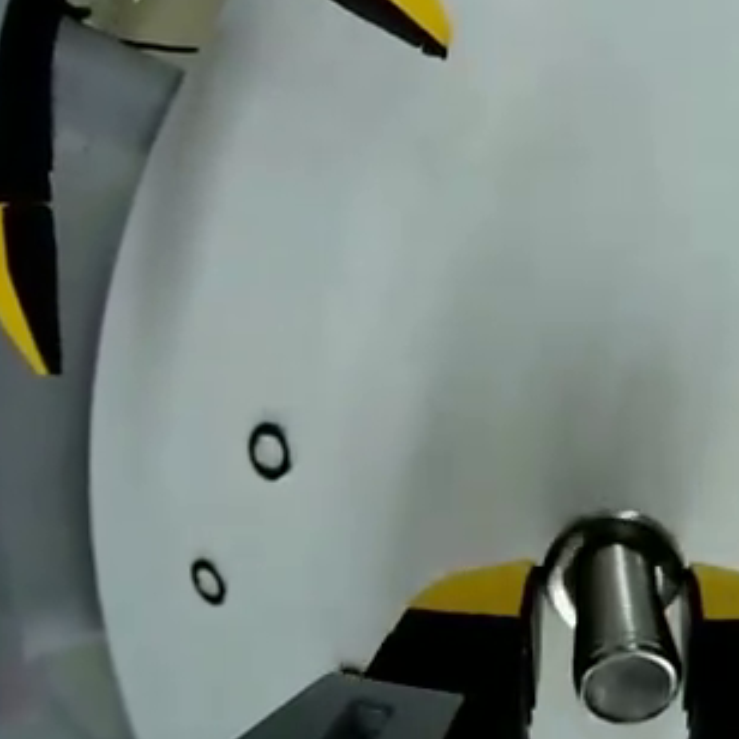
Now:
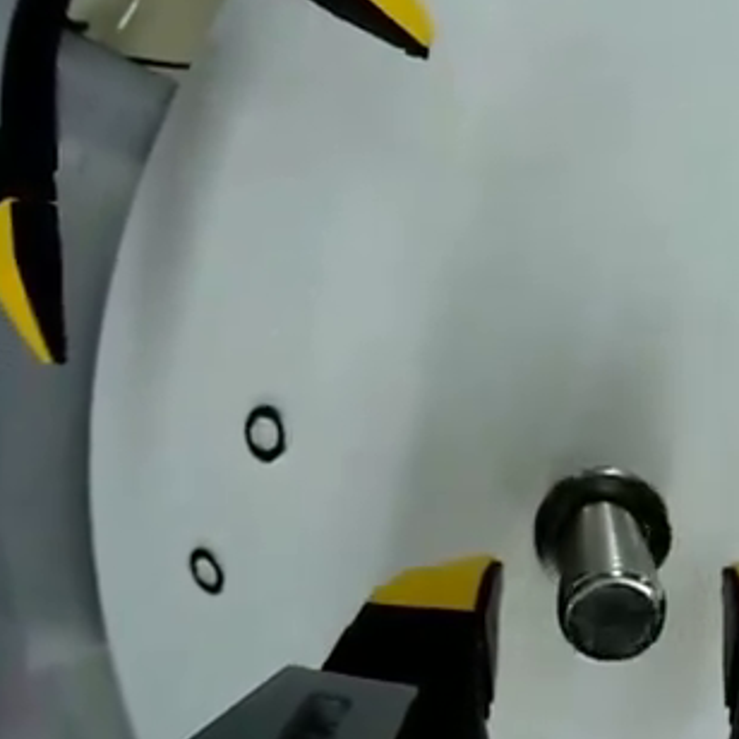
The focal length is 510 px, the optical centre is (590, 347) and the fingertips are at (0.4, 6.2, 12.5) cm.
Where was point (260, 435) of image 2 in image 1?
[264, 453]
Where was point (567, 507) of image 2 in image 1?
[582, 543]
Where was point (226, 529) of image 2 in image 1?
[229, 541]
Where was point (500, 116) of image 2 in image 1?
[518, 119]
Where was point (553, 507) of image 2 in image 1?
[568, 540]
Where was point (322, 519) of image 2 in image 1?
[327, 537]
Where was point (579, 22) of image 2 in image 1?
[603, 19]
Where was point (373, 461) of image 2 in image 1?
[379, 481]
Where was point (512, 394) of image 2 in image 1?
[523, 413]
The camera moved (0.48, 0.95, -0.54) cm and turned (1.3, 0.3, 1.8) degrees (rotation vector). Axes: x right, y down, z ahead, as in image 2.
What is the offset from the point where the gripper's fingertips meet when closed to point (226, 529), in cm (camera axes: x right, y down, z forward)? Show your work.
In image 1: (229, 541)
Lens distortion: too large to triangulate
Depth ≈ 14.7 cm
Right of the camera ≈ -13.7 cm
Down from the camera ≈ 6.9 cm
From the fingertips = (right, down, depth) - fingertips = (-13.7, 6.9, 14.7) - (0.4, 6.2, 12.5) = (-14.1, 0.7, 2.2) cm
Between the fingers? no
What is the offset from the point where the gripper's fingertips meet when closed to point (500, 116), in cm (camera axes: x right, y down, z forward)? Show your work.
In image 1: (518, 119)
Lens distortion: too large to triangulate
Depth ≈ 16.0 cm
Right of the camera ≈ -3.1 cm
Down from the camera ≈ -7.9 cm
From the fingertips = (right, down, depth) - fingertips = (-3.1, -7.9, 16.0) - (0.4, 6.2, 12.5) = (-3.5, -14.1, 3.5) cm
Between the fingers? no
